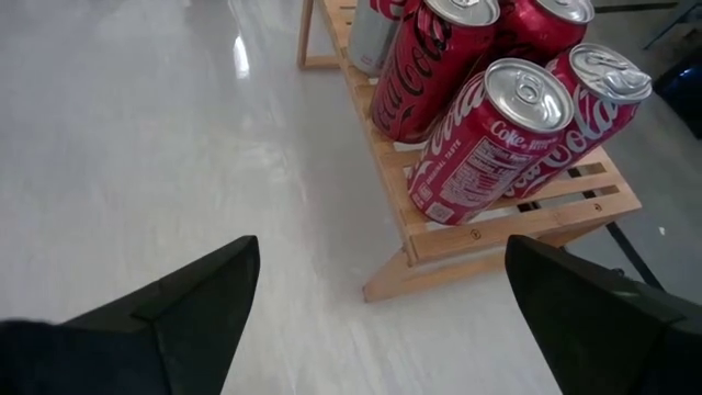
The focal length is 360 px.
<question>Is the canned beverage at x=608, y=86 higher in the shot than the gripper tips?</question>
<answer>yes</answer>
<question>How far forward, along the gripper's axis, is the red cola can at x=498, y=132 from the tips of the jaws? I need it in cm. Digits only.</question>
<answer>10.0</answer>
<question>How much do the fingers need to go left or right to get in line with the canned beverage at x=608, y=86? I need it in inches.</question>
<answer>right 5.7</answer>
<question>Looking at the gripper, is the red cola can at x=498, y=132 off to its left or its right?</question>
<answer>right</answer>
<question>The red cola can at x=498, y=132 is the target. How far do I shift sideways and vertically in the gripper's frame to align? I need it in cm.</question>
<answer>right 7.0, up 2.1</answer>
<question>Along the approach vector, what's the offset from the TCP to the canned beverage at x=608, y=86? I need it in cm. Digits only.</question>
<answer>13.0</answer>
